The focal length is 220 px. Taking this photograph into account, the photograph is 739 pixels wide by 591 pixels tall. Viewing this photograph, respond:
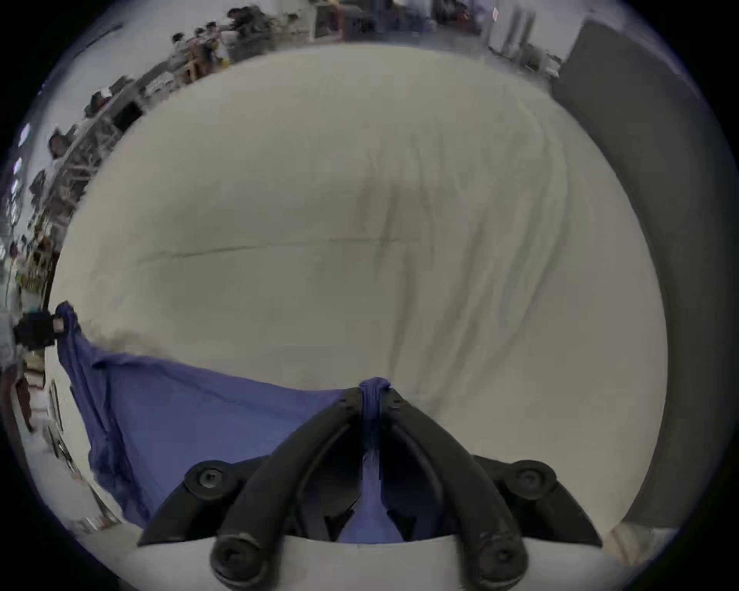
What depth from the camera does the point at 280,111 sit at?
320 mm

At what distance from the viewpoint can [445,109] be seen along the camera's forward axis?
0.316m

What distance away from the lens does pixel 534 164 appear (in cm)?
28.4

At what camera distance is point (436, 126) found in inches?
11.92

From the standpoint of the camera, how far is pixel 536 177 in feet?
0.923

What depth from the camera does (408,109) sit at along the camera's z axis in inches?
12.30

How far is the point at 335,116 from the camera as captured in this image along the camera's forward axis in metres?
0.316

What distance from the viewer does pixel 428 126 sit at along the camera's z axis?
0.304 meters
